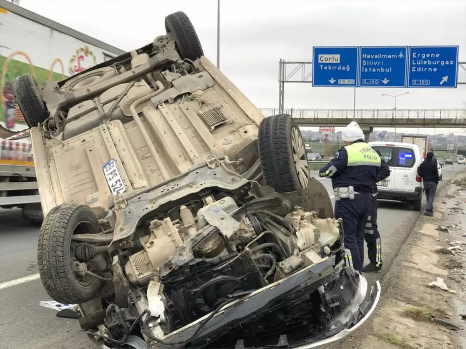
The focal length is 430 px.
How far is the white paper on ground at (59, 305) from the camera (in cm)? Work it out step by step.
Edges: (39, 302), (73, 308)
True size: about 32.1 cm
Apparent size = sqrt((73 - 39)^2 + (308 - 302)^2) = 35 px
Distance = focal length * true size / apparent size = 430 * 32.1 / 35 = 394.4 cm
